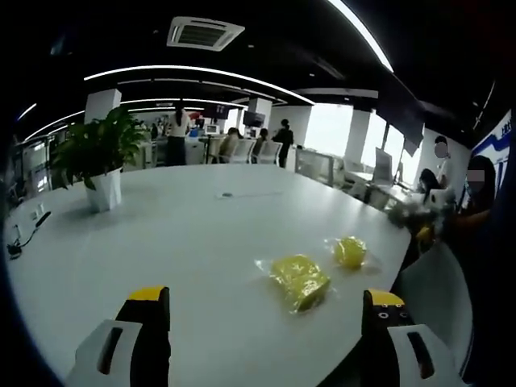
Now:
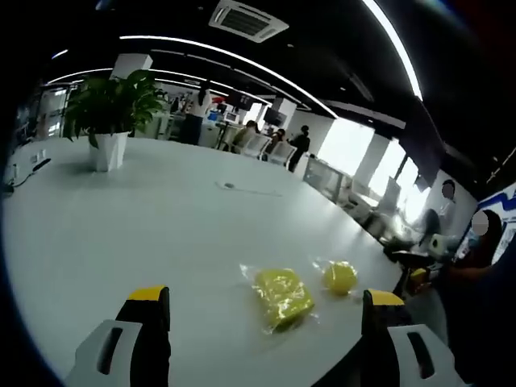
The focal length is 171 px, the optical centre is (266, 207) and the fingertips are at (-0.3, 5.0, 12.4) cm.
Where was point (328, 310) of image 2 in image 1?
[345, 284]
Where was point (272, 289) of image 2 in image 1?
[289, 274]
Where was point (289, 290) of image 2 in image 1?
[304, 272]
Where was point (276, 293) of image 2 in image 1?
[293, 277]
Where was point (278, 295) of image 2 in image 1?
[295, 278]
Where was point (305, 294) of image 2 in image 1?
[320, 273]
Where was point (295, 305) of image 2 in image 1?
[314, 282]
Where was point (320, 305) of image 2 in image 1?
[336, 280]
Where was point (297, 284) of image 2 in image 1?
[310, 266]
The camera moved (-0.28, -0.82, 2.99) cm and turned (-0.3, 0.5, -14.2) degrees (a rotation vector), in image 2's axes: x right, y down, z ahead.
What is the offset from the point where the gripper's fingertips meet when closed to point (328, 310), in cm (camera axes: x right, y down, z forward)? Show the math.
In image 1: (345, 284)
Lens distortion: too large to triangulate
Estimated depth ~ 26.8 cm
Right of the camera ~ 11.9 cm
Down from the camera ~ 19.7 cm
From the fingertips = (right, down, depth) - fingertips = (11.9, 19.7, 26.8) - (-0.3, 5.0, 12.4) = (12.2, 14.7, 14.4) cm
Between the fingers? no
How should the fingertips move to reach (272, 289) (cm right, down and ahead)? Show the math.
In image 1: (289, 274)
Lens distortion: too large to triangulate
Estimated depth ~ 23.3 cm
Right of the camera ~ 1.0 cm
Down from the camera ~ 12.1 cm
From the fingertips = (right, down, depth) - fingertips = (1.0, 12.1, 23.3) - (-0.3, 5.0, 12.4) = (1.3, 7.1, 10.9) cm
Between the fingers? no
